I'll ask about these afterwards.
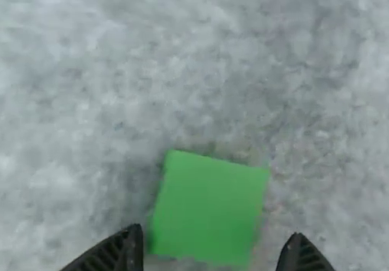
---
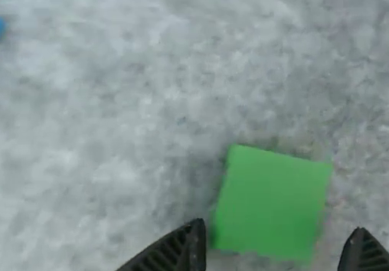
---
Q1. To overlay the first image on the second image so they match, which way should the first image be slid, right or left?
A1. Right.

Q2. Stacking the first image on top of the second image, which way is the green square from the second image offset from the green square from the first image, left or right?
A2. Right.

